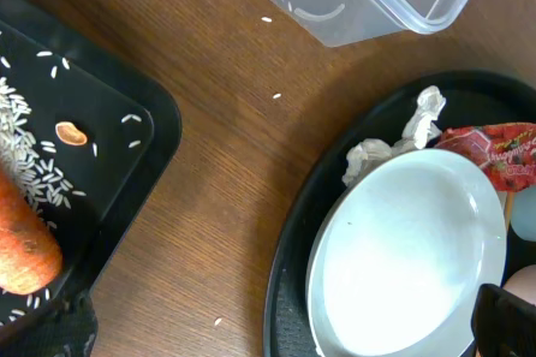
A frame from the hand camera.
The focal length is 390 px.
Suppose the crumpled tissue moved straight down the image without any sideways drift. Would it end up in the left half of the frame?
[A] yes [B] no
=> [B] no
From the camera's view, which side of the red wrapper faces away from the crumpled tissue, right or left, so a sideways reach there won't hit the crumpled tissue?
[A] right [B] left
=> [A] right
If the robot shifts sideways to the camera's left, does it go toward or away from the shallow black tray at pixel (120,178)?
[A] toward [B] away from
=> [A] toward
